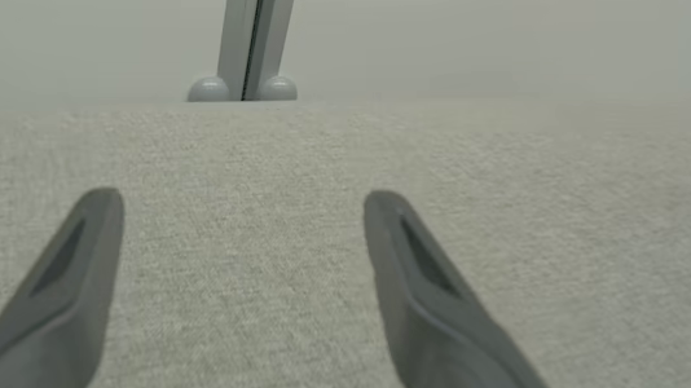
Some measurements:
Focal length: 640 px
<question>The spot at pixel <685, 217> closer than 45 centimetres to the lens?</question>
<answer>yep</answer>
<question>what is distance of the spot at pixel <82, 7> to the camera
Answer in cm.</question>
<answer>Estimated at 48.8 centimetres.</answer>
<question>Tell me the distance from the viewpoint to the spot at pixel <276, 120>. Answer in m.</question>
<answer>It's roughly 0.276 metres from the lens.</answer>
